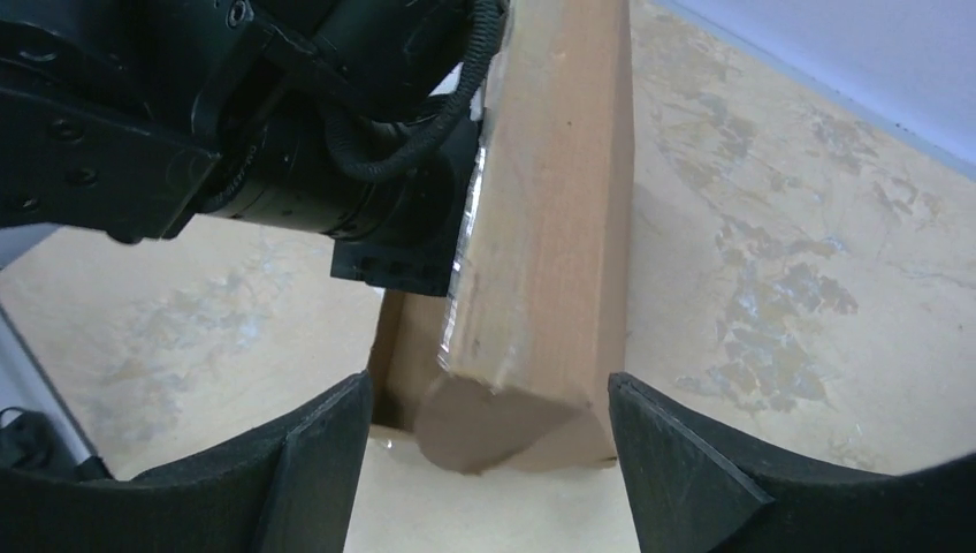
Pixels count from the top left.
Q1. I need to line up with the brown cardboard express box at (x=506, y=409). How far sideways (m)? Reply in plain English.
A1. Roughly 0.005 meters to the right for the brown cardboard express box.

